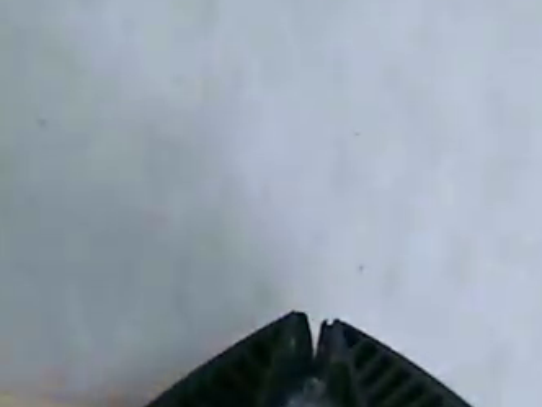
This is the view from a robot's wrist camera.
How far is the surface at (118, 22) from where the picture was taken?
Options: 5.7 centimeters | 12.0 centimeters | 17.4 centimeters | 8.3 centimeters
17.4 centimeters
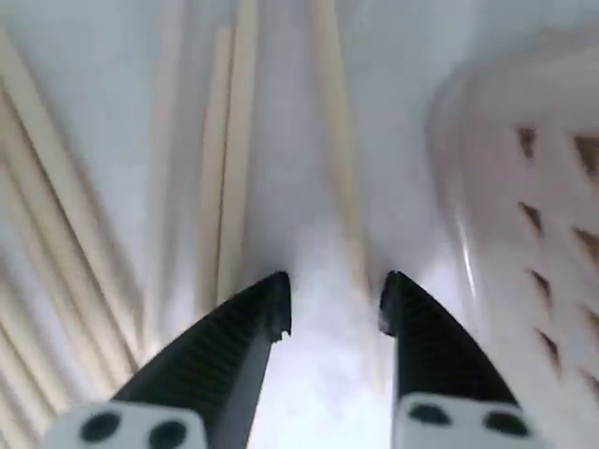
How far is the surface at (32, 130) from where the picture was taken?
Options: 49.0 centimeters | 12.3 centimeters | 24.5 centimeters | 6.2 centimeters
12.3 centimeters
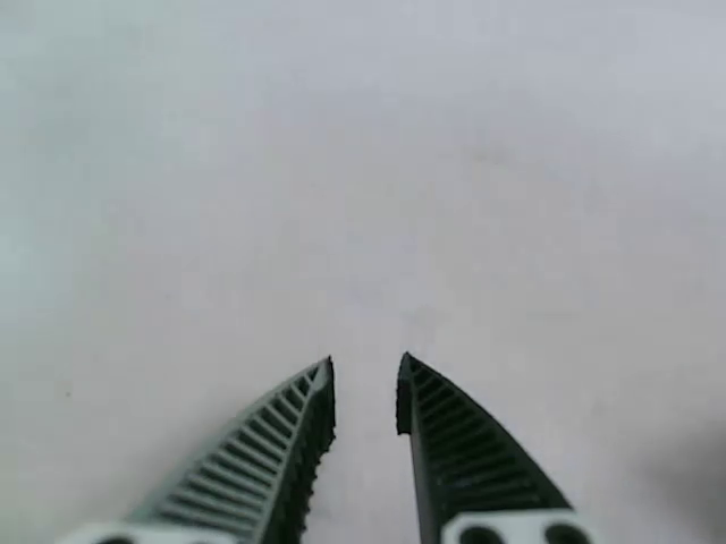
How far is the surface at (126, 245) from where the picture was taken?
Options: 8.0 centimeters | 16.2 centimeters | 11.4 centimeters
16.2 centimeters
